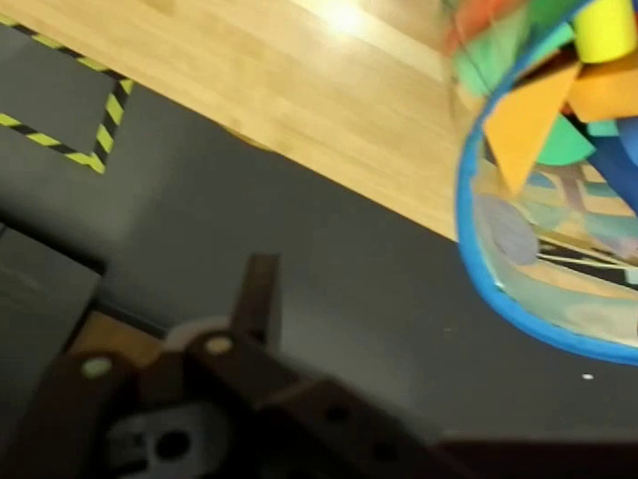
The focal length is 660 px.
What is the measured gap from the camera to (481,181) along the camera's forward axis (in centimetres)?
47.8

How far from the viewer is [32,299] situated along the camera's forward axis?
7.660ft

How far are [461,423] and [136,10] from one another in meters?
2.476

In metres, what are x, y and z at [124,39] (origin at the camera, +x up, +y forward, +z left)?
(0.203, 0.670, 0.196)

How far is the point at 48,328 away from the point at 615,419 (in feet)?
6.928

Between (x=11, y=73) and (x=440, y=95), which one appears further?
(x=11, y=73)

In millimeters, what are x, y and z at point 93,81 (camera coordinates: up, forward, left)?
(456, 1912, 646)

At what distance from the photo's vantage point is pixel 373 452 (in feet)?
0.277

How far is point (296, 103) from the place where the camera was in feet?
2.233

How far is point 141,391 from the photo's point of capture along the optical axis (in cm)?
11.1

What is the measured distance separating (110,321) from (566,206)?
2342 mm

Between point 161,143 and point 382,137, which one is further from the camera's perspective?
point 161,143

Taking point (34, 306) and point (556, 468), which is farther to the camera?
point (34, 306)

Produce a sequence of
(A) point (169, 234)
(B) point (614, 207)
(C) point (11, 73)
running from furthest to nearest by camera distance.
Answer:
1. (A) point (169, 234)
2. (C) point (11, 73)
3. (B) point (614, 207)

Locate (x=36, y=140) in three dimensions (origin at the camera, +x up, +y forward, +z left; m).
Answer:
(0.316, 2.135, 0.897)

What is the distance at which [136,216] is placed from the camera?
7.534 ft

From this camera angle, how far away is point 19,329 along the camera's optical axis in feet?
7.446

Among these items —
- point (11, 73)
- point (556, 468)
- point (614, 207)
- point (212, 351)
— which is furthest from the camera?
point (11, 73)

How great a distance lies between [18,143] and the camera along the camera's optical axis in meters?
2.166

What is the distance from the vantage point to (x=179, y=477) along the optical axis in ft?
0.384

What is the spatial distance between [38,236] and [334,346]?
117.4 cm

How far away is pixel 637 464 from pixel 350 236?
2050 millimetres

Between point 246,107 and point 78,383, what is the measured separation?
61.7 cm
